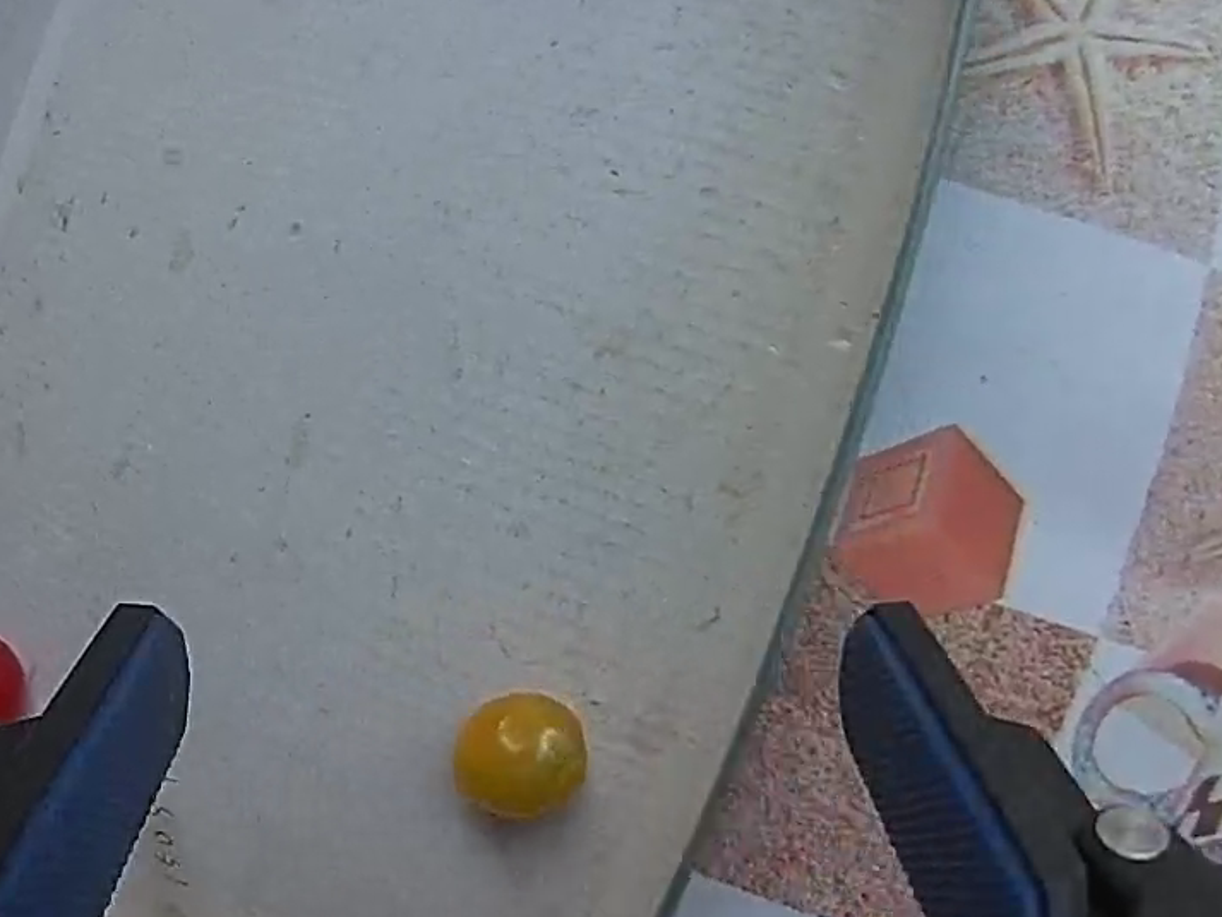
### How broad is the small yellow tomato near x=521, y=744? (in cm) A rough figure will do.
Just about 2 cm.

